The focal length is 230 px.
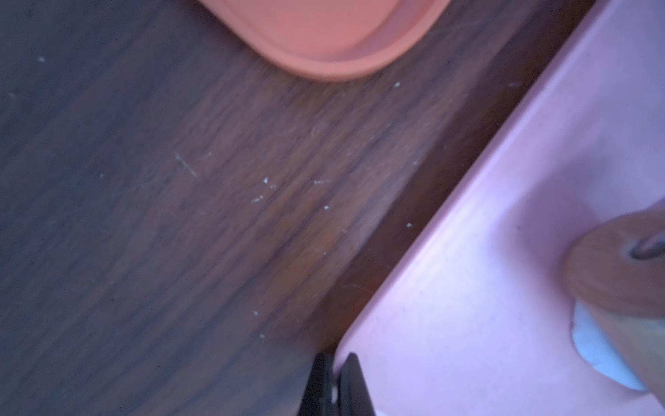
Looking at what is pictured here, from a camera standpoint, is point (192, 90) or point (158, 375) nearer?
point (192, 90)

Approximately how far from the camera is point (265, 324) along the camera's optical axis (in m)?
0.09

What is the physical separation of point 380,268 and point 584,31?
0.296ft

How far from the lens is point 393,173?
78 millimetres

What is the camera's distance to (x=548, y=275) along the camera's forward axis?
0.09m

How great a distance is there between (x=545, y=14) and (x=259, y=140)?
0.09 metres

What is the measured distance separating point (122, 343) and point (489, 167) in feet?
0.46

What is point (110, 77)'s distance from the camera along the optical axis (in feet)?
0.22

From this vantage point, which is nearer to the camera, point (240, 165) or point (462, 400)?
point (240, 165)

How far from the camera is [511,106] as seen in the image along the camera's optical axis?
0.07 metres

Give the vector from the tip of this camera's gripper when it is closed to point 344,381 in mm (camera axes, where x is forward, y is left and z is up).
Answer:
(-20, -4, 0)

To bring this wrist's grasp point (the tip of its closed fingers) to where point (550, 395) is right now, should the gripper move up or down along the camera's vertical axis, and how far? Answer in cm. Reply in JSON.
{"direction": "down", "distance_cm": 2.3}

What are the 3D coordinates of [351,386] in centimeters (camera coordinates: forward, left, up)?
(7.2, -0.6, -5.0)

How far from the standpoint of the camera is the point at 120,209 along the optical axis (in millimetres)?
75

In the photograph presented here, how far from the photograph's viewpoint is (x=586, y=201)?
0.08 meters

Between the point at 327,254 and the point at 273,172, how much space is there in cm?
3.2

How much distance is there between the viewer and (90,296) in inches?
3.18

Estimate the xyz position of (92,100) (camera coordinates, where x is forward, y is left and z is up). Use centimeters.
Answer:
(6.8, 7.0, 3.1)

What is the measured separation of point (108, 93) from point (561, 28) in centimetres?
13.6

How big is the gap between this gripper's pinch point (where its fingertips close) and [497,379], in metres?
0.07

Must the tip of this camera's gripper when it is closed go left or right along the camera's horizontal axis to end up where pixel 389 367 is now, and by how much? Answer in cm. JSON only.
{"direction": "right", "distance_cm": 2.1}

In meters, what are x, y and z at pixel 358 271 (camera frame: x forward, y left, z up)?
(0.084, -0.009, -0.019)

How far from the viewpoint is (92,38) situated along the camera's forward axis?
2.55 inches

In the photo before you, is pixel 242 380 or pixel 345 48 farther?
pixel 242 380

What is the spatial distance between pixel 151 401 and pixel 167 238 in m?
0.06
